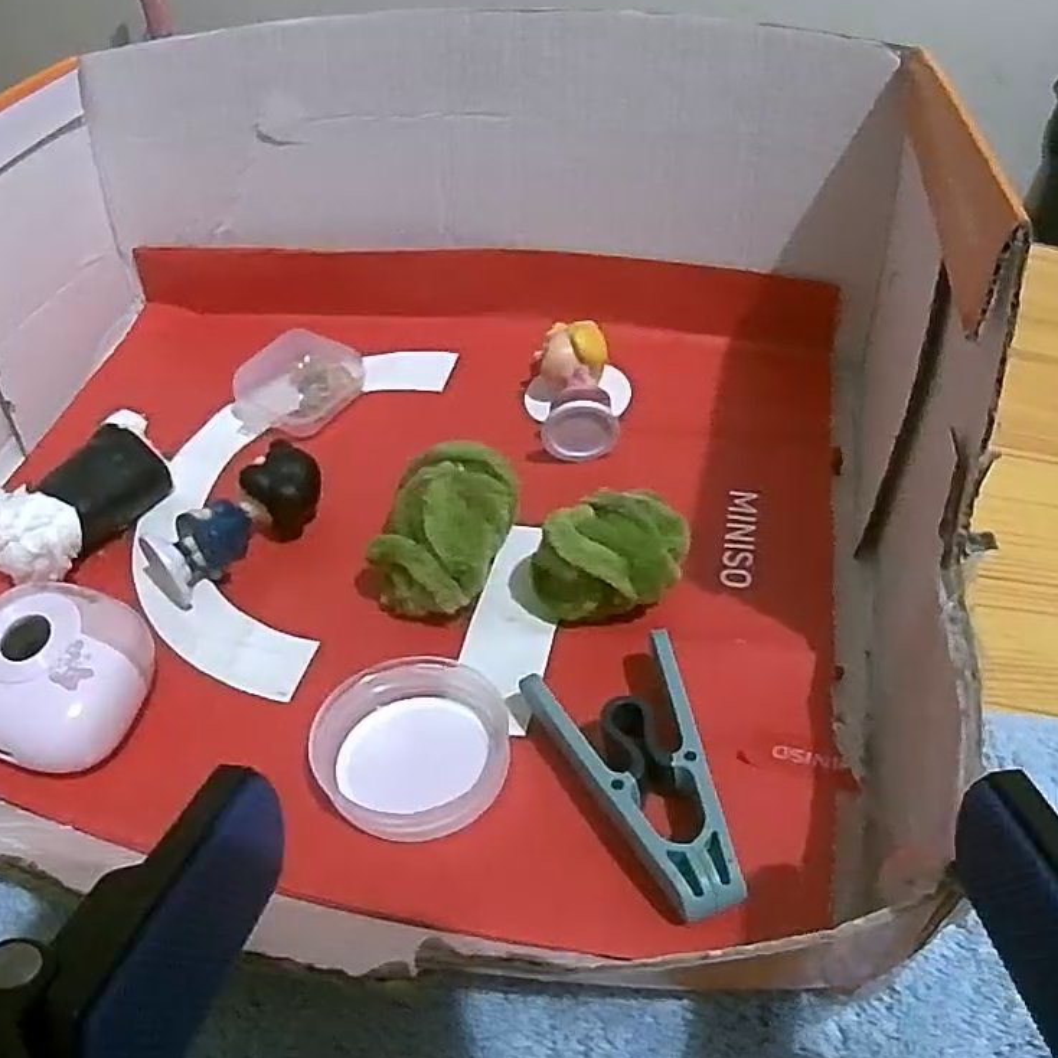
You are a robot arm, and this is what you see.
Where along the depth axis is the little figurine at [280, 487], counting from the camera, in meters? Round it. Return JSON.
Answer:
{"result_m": 0.20}
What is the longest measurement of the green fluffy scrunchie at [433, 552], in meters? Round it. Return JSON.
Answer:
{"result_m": 0.04}
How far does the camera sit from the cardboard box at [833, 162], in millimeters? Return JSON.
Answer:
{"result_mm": 204}
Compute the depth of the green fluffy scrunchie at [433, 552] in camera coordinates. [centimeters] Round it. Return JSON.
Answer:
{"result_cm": 19}
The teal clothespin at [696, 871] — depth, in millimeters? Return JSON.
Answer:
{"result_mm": 156}
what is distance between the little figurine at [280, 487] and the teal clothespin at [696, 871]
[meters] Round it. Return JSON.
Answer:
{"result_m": 0.13}
